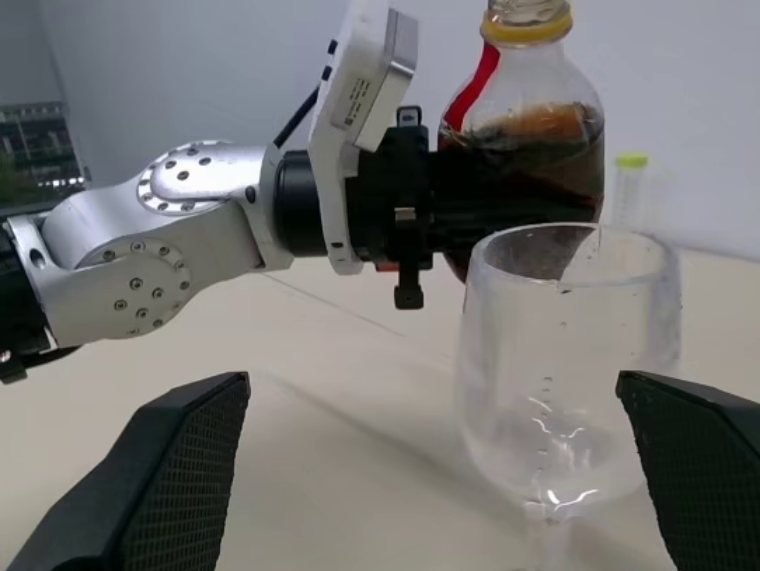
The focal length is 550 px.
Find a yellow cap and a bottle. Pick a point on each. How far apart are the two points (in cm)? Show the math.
Yellow cap: pixel (628, 160), depth ≈ 62.9 cm
Bottle: pixel (522, 125), depth ≈ 20.8 cm
Difference in the image plane ≈ 26.5 cm
Depth difference = 62.9 - 20.8 = 42.1 cm
Distance = √(difference in the image plane² + depth difference²) = √(26.5² + 42.1²) = 49.7 cm
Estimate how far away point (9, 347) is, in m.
0.231
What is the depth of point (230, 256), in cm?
25.8
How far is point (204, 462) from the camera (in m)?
0.079
